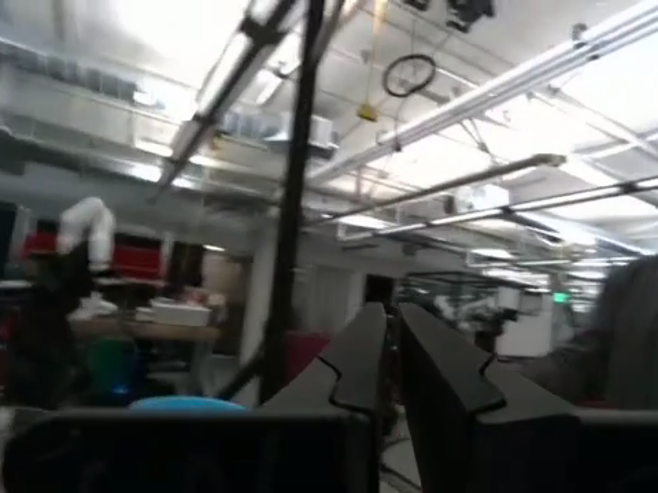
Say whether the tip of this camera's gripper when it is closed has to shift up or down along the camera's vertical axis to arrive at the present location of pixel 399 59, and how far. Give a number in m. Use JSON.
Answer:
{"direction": "up", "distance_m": 1.334}

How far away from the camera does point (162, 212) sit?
15.014 ft

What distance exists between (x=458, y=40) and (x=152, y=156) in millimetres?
2989

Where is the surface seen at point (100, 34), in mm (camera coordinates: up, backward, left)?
(1534, -3318, 1646)

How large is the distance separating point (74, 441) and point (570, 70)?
10.941ft

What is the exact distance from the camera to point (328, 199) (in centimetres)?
511.0

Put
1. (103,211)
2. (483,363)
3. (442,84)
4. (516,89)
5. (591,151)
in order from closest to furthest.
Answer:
(483,363) → (103,211) → (516,89) → (442,84) → (591,151)

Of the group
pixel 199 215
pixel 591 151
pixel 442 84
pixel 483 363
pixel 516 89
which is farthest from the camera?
pixel 199 215

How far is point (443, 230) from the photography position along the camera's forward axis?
521.6 cm

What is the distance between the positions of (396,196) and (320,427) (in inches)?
194.43

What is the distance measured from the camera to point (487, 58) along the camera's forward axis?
3.083m

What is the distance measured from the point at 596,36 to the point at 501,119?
4.191 feet

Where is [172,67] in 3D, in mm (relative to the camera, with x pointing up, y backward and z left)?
(1412, -3591, 1232)

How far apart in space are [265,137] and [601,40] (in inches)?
107.58

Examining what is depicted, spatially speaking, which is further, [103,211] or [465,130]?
[465,130]

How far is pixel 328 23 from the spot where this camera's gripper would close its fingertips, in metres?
0.896

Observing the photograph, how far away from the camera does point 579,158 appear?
3.902m

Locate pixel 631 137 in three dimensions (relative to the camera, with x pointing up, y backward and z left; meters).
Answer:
(0.934, -3.617, -2.587)

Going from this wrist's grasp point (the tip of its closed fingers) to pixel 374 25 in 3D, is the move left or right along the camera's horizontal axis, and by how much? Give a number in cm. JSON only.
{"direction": "right", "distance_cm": 29.2}

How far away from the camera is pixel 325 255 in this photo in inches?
206.99

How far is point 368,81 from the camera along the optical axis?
3.528 m

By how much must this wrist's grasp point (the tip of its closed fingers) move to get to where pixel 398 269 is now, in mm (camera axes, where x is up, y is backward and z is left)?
(-253, -5208, -823)

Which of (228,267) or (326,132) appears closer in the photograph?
(326,132)

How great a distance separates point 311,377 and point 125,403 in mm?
3012

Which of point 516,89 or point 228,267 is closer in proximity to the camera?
point 516,89

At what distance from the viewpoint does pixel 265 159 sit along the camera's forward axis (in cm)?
476.9

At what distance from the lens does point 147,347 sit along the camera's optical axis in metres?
2.834
